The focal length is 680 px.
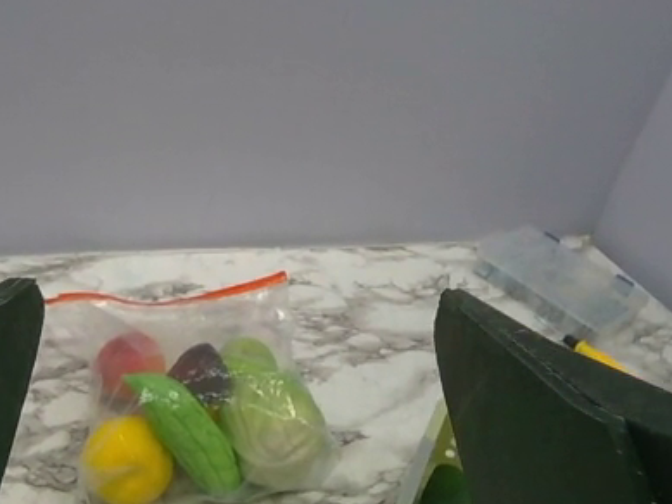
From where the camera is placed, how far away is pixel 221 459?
1.819ft

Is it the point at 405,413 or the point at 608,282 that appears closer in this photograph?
the point at 405,413

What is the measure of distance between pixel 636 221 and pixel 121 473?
2.939 feet

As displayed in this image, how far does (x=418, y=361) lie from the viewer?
0.810 metres

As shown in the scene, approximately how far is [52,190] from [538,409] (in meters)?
0.774

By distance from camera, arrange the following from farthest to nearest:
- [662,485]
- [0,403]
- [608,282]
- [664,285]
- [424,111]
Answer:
[664,285]
[608,282]
[424,111]
[0,403]
[662,485]

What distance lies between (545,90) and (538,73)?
0.112ft

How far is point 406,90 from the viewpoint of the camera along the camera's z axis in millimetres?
881

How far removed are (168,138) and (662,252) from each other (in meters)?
0.759

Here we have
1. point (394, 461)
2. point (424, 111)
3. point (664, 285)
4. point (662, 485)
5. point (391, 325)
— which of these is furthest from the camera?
point (664, 285)

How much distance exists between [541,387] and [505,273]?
90.3cm

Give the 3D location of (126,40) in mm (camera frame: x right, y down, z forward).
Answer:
(-226, -230, 704)

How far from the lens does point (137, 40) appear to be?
708 mm

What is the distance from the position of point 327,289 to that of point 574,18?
1.587ft

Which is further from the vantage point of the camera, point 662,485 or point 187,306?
point 187,306

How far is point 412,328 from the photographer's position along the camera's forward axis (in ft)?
2.816

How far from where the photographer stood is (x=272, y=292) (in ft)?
2.709

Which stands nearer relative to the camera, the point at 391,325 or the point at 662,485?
the point at 662,485

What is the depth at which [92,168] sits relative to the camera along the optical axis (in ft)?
2.547

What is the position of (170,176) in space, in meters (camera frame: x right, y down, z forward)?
(-0.206, -0.093, 0.823)

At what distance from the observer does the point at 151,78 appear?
0.739 metres

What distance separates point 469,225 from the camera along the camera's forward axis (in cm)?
106.9

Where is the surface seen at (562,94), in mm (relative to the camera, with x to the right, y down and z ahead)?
(318, -224, 985)
